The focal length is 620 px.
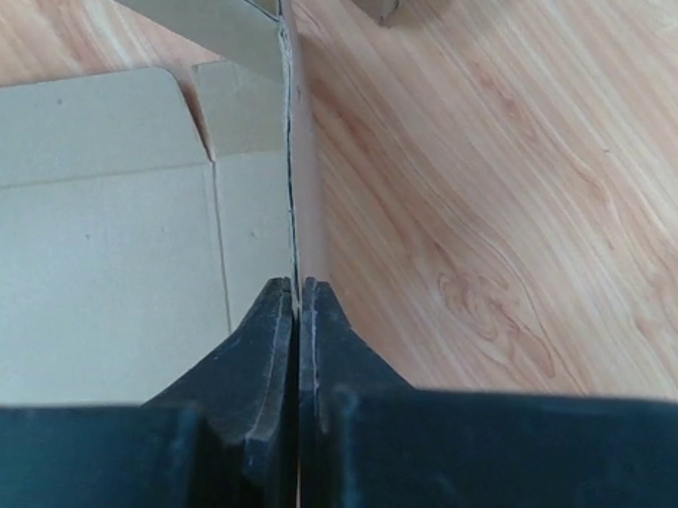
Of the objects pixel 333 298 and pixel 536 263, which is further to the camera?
pixel 536 263

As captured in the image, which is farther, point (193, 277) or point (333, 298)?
point (193, 277)

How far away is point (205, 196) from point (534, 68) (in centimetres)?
19.6

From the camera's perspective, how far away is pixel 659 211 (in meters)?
0.344

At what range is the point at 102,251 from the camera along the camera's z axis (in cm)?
35.9

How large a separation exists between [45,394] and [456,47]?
0.313m

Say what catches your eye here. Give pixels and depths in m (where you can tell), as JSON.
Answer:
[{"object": "thin upright wall", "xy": [288, 124]}, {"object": "box floor", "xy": [63, 269], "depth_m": 0.361}]

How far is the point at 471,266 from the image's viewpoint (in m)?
0.351

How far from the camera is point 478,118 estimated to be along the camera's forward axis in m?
0.344

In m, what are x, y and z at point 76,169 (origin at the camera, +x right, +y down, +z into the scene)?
(-0.156, -0.050, 0.356)

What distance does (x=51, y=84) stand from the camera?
353 mm

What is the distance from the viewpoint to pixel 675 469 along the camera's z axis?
34 mm

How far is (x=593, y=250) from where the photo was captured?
13.67 inches

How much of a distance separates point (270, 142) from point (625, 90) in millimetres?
194

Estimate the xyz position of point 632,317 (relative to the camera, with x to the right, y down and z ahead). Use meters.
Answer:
(0.158, 0.034, 0.349)

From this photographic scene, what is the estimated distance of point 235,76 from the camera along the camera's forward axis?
34.7 centimetres

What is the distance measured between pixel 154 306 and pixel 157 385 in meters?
0.046
